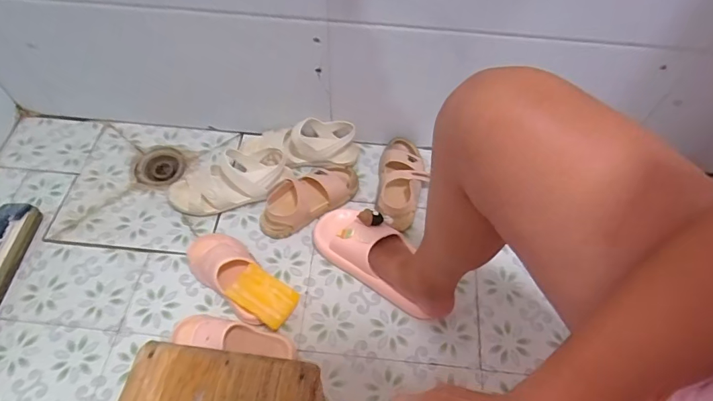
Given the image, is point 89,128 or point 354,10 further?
point 89,128

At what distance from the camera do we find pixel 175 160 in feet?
3.224

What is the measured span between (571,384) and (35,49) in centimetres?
106.3

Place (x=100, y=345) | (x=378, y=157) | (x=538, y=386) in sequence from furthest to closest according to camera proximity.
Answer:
(x=378, y=157)
(x=100, y=345)
(x=538, y=386)

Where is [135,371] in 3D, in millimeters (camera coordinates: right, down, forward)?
(-234, 182, 470)

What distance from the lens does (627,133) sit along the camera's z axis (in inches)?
13.96

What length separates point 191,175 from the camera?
0.898 m

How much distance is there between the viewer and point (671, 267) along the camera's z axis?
29.9 centimetres

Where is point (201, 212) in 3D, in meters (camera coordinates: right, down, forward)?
(-0.305, 0.023, 0.874)

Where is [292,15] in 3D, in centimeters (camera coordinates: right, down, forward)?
(-10.8, -31.1, 74.6)

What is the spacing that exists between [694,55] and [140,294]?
1029 mm

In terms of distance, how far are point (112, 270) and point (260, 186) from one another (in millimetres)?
306

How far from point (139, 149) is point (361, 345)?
64.9 cm

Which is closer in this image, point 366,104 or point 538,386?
point 538,386

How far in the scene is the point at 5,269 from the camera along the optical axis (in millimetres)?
769

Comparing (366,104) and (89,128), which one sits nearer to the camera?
(366,104)

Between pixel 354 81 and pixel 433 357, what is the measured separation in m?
0.518

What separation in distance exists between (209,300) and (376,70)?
511 mm

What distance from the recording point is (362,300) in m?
0.789

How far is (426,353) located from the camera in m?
0.735

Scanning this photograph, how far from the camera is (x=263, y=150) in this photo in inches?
35.09

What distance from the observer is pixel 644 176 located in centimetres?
34.1

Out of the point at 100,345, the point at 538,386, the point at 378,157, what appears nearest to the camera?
the point at 538,386
